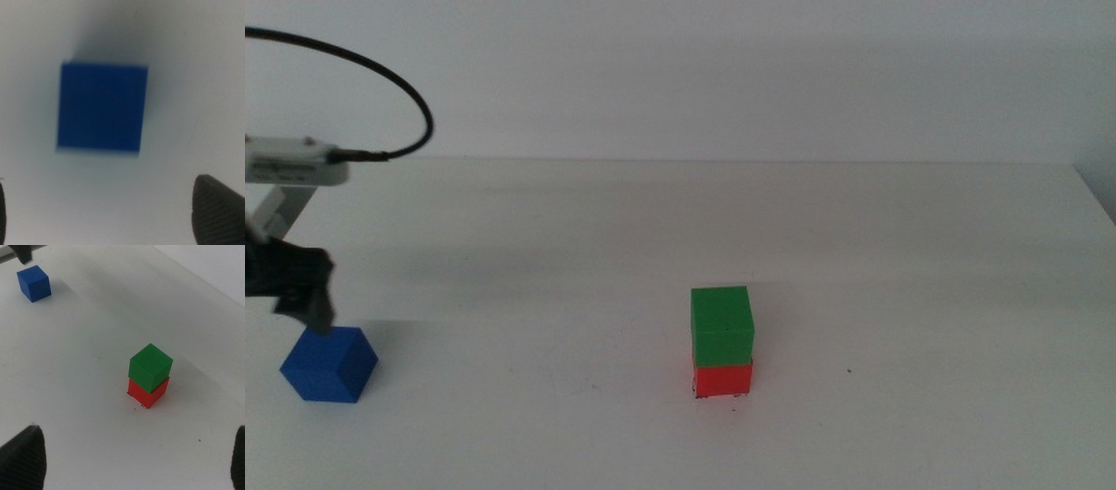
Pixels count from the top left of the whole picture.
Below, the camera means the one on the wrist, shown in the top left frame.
Query: Work out how far the cube at x=102, y=108 is from the camera's viewpoint. (Unit: millimetres)
Result: 171 mm.
Query: Is the cube at x=102, y=108 left or right of the gripper, and by how much, in millimetres?
Result: Something like 4 mm right.
